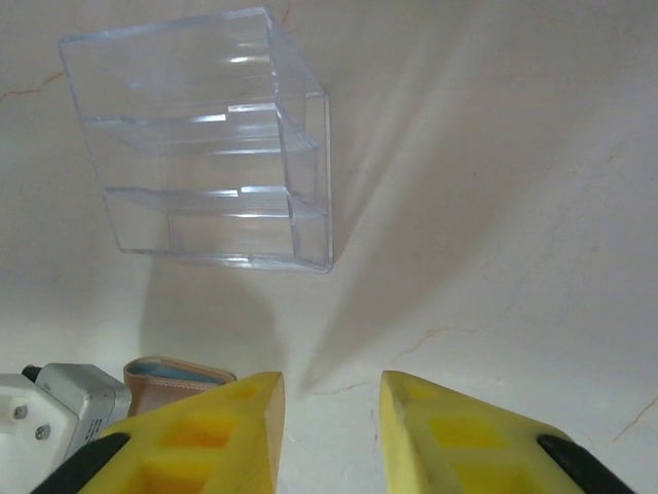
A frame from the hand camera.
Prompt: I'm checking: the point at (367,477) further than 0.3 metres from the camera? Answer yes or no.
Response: no

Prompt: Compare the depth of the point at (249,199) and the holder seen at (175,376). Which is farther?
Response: the holder seen at (175,376)

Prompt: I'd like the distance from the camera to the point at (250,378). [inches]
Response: 3.4 inches

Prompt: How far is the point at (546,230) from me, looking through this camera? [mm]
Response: 188 millimetres

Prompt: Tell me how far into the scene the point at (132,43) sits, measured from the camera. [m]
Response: 0.234 metres

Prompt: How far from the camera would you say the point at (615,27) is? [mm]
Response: 165 millimetres

